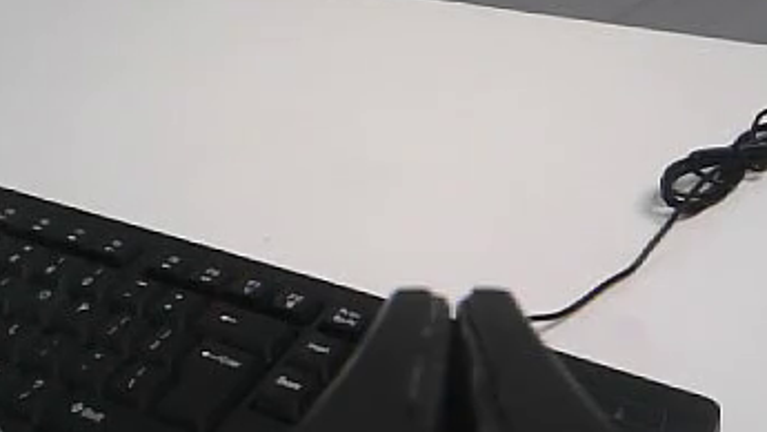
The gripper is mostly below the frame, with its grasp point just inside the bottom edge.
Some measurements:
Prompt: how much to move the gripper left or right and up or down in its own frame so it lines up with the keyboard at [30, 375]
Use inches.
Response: You'd move 5.4 inches left and 5.4 inches down.

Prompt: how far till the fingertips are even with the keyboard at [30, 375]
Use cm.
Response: 22.0 centimeters ahead.

